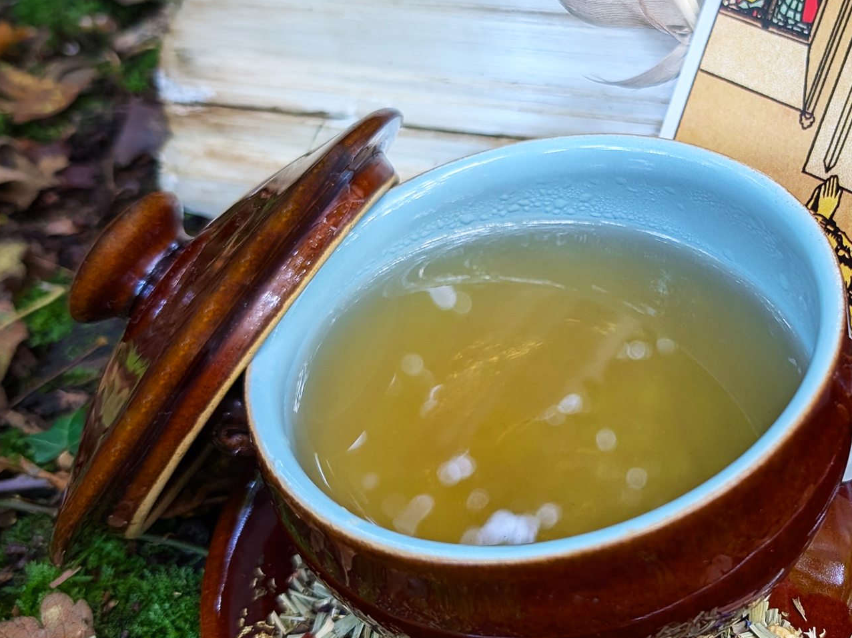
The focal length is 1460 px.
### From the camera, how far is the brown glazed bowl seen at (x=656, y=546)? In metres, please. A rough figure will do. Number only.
0.23

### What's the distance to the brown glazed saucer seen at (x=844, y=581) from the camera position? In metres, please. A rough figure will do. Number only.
0.29

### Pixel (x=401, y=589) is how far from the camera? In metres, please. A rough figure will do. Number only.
0.24

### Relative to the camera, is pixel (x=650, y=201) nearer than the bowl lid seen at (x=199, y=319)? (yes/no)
no

